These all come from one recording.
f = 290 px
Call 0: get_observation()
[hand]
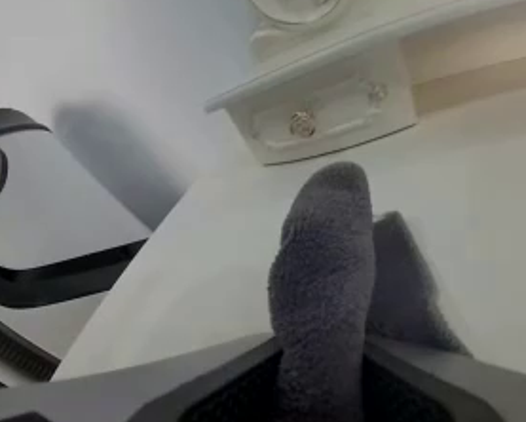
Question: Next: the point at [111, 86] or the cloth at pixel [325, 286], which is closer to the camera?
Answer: The nearer to the camera, of the point at [111, 86] and the cloth at pixel [325, 286], is the cloth at pixel [325, 286].

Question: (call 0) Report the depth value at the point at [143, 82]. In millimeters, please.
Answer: The camera sees the point at [143, 82] at a depth of 488 mm.

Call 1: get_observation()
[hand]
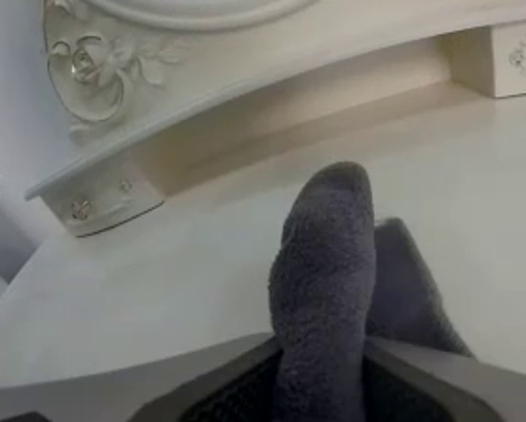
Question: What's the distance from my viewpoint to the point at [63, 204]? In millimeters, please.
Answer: In this image, the depth of the point at [63, 204] is roughly 341 mm.

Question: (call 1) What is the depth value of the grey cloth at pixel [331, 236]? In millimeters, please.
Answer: Along the camera's viewing axis, the grey cloth at pixel [331, 236] is 98 mm out.

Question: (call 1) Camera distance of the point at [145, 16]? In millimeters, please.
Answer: The distance between the camera and the point at [145, 16] comes out to 302 mm.

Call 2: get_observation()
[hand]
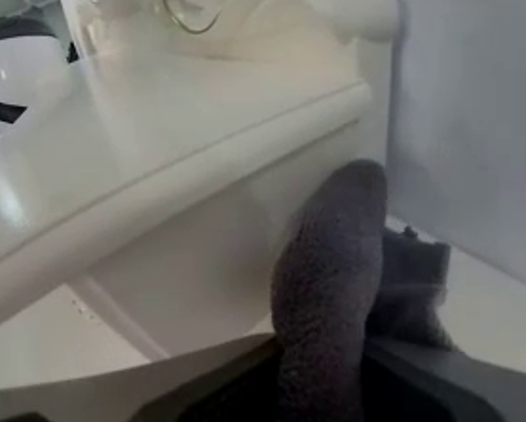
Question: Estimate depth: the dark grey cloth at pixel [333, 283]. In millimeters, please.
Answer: The depth at the dark grey cloth at pixel [333, 283] is 91 mm.

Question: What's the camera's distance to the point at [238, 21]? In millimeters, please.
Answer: The camera sees the point at [238, 21] at a depth of 121 mm.

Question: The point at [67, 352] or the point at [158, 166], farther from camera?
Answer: Of the point at [67, 352] and the point at [158, 166], the one sitting further away is the point at [67, 352].

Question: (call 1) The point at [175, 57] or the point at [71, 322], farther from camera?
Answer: Between the point at [175, 57] and the point at [71, 322], the greater distance from the camera belongs to the point at [175, 57].

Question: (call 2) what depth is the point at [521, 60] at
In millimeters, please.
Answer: The point at [521, 60] appears at a camera distance of 69 mm.

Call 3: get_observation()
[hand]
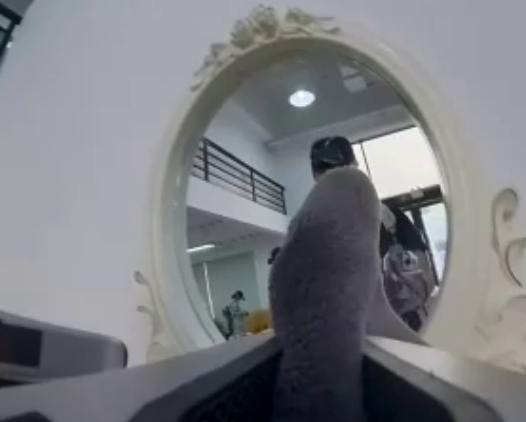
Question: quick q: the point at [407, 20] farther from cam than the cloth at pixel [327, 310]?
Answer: yes

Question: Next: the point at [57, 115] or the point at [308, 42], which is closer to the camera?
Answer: Of the point at [57, 115] and the point at [308, 42], nearest the camera position is the point at [308, 42].

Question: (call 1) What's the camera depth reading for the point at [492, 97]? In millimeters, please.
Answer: From where the picture was taken, the point at [492, 97] is about 221 mm away.

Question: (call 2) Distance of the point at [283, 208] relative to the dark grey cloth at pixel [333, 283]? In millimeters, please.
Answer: The dark grey cloth at pixel [333, 283] and the point at [283, 208] are 36 mm apart.

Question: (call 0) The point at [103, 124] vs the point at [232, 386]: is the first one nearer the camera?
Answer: no

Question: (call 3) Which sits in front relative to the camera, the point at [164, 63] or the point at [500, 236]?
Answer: The point at [164, 63] and the point at [500, 236] differ in depth, and the closer of them is the point at [500, 236].

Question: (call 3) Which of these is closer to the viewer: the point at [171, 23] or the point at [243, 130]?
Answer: Comparing the point at [171, 23] with the point at [243, 130], the nearer to the camera is the point at [243, 130].

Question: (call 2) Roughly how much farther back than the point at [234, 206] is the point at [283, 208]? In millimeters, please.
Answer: The depth of the point at [283, 208] exceeds that of the point at [234, 206] by 22 mm.

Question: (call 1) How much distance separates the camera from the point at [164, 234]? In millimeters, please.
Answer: The z-distance from the camera to the point at [164, 234] is 282 mm.

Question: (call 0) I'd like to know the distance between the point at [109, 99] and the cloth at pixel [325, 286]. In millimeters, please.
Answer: As the crow flies, the point at [109, 99] to the cloth at pixel [325, 286] is 620 mm.

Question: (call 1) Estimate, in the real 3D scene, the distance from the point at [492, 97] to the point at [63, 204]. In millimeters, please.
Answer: The actual distance between the point at [492, 97] and the point at [63, 204] is close to 508 mm.

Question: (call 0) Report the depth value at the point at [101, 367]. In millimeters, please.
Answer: The depth of the point at [101, 367] is 206 mm.

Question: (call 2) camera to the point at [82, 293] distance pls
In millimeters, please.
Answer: By my estimate, the point at [82, 293] is 73 mm from the camera.

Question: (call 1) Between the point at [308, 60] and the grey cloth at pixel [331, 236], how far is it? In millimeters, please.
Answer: The vector from the grey cloth at pixel [331, 236] to the point at [308, 60] has a length of 186 mm.

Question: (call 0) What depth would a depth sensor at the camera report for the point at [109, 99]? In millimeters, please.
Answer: The distance between the lens and the point at [109, 99] is 549 mm.

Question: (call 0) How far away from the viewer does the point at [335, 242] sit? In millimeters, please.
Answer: The range from the camera to the point at [335, 242] is 97 mm.

